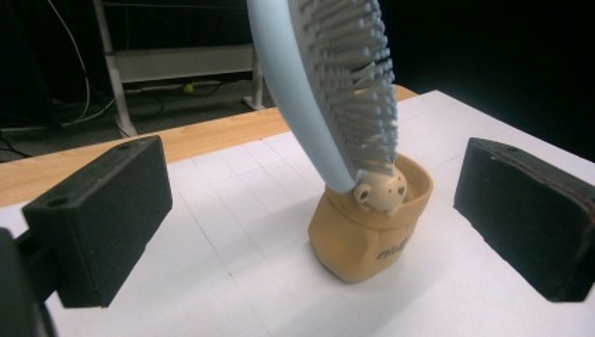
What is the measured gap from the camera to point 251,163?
0.34m

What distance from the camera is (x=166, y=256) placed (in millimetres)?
232

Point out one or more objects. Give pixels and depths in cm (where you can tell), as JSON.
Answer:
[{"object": "brush", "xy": [330, 84]}, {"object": "holder", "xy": [372, 232], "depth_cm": 20.3}]

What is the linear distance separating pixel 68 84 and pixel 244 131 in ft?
5.52

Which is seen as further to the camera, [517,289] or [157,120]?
[157,120]

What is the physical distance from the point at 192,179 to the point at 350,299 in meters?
0.19

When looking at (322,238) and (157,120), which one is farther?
(157,120)

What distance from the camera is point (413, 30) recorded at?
4.383 ft

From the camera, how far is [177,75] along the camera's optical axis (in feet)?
5.23

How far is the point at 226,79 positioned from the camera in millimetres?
2159

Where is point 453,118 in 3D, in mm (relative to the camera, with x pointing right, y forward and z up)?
(260, 508, 85)

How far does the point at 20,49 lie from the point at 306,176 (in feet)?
4.53

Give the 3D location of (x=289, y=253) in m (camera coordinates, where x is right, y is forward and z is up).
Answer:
(-0.007, 0.250, -0.069)

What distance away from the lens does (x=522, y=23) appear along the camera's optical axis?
3.345 feet

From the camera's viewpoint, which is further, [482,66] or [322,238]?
[482,66]

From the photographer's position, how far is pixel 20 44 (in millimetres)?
1112

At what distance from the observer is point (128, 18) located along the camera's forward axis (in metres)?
1.34

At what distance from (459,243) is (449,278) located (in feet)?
0.16
